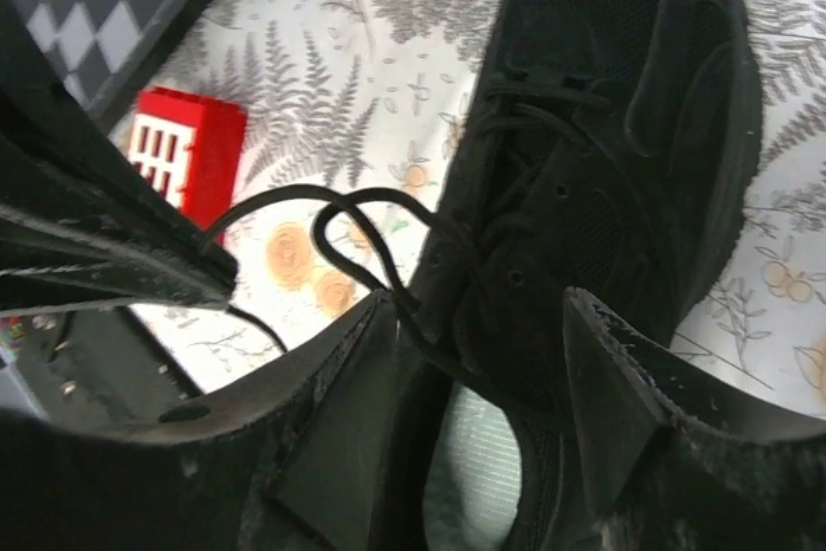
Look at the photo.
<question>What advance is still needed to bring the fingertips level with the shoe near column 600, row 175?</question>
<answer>0.046 m.</answer>
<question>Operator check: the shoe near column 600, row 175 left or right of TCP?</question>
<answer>Right.</answer>
